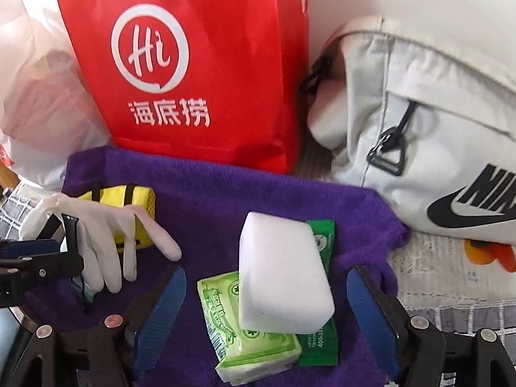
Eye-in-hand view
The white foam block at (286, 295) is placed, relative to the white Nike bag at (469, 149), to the left in this shot.
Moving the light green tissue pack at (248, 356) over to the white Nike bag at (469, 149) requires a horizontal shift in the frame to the right.
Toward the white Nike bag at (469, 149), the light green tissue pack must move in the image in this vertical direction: up.
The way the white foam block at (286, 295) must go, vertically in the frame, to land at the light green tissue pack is down.
